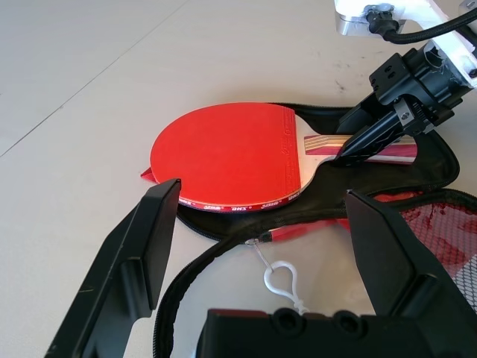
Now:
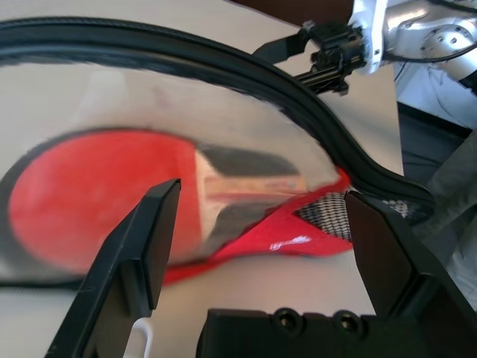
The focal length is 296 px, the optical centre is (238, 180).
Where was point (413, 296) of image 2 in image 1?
on the gripper
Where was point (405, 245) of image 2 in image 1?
on the gripper
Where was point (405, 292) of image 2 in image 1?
on the gripper
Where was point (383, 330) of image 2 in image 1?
on the gripper
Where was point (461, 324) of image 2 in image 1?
on the gripper
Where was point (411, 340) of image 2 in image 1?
on the gripper
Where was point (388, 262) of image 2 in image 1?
on the gripper
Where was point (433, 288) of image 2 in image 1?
on the gripper
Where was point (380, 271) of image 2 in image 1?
on the gripper
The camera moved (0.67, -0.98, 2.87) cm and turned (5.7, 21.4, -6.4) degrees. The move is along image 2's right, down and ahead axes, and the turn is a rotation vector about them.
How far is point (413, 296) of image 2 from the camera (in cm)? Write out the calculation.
Same point in image 1: it moves with the camera, so can't triangulate
Depth ≈ 8.1 cm
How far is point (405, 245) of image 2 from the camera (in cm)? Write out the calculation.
Same point in image 1: it moves with the camera, so can't triangulate
Depth ≈ 8.7 cm
